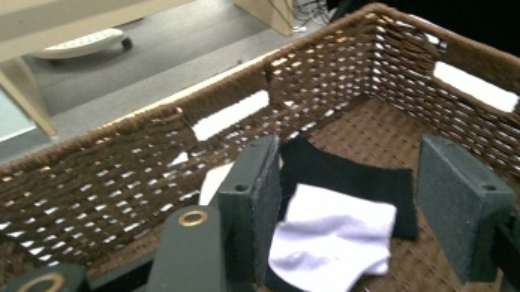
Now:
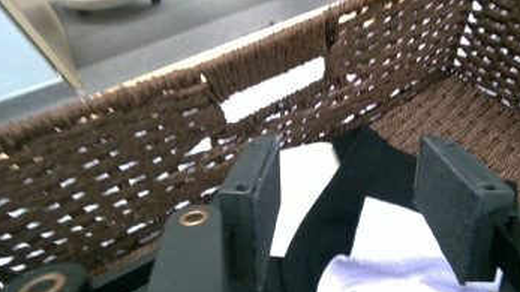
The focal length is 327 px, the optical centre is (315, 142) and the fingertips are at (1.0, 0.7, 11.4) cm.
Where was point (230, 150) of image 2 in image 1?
[201, 161]
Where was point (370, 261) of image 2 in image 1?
[299, 222]
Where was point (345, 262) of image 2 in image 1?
[285, 227]
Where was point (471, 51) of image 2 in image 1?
[381, 78]
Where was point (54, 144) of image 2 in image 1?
[80, 159]
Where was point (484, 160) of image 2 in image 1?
[395, 157]
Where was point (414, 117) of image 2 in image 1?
[343, 130]
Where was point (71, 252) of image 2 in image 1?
[84, 244]
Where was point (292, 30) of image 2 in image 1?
[240, 73]
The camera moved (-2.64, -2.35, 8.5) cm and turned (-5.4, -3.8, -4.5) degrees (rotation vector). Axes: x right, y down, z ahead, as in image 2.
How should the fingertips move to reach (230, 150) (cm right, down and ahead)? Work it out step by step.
Match in image 1: (201, 161)
Lens distortion: small
With the camera's turn undone = (201, 161) rotated by (5.4, 3.8, 4.5) degrees = (225, 122)
Parallax in y = 122 - 150 = -28 px
Pixels from centre = 122 - 142 = -20 px
Depth = (focal length · move down - pixels from centre · move ahead) / parallax = (327 · (-2.35) - (-20) · 8.5) / (-28) = (-768.45 - (-170)) / (-28) = -598.45 / (-28) = 21.4 cm
Right of the camera = (x - centre x) · depth / focal length = (230 - 315) · 21.4 / 327 = -5.6 cm
Down from the camera = (y - centre y) · depth / focal length = (150 - 142) · 21.4 / 327 = 0.5 cm
From the fingertips = (right, down, depth) - fingertips = (-5.6, 0.5, 21.4) - (1.0, 0.7, 11.4) = (-6.6, -0.2, 10.0) cm
Is that point where the fingertips would close? no
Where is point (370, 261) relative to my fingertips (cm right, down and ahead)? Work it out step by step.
Match in image 1: (299, 222)
Lens distortion: small
With the camera's turn undone = (299, 222) rotated by (5.4, 3.8, 4.5) degrees = (316, 189)
Parallax in y = 189 - 261 = -72 px
Pixels from centre = 189 - 142 = 47 px
Depth = (focal length · move down - pixels from centre · move ahead) / parallax = (327 · (-2.35) - 47 · 8.5) / (-72) = (-768.45 - 399.5) / (-72) = -1167.95 / (-72) = 16.2 cm
Right of the camera = (x - centre x) · depth / focal length = (370 - 315) · 16.2 / 327 = 2.7 cm
Down from the camera = (y - centre y) · depth / focal length = (261 - 142) · 16.2 / 327 = 5.9 cm
From the fingertips = (right, down, depth) - fingertips = (2.7, 5.9, 16.2) - (1.0, 0.7, 11.4) = (1.7, 5.2, 4.8) cm
Is that point where the fingertips would close? no
